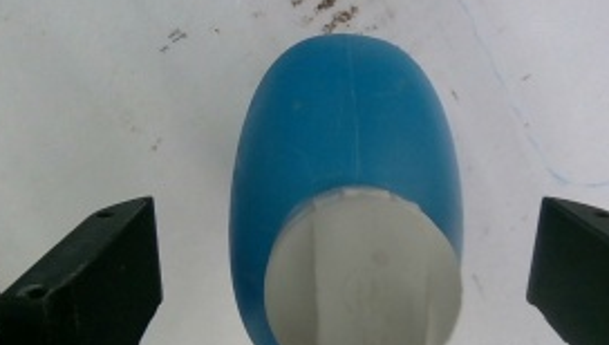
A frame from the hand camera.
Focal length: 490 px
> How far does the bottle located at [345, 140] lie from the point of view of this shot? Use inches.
3.8 inches.
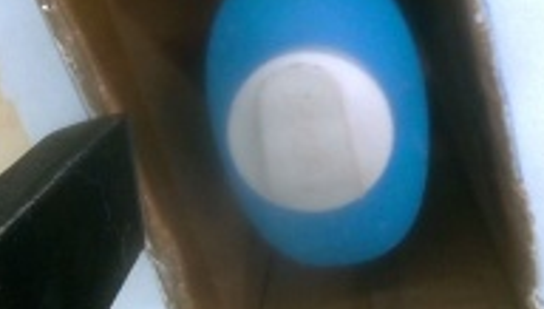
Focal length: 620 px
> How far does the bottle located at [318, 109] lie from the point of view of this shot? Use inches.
4.7 inches.
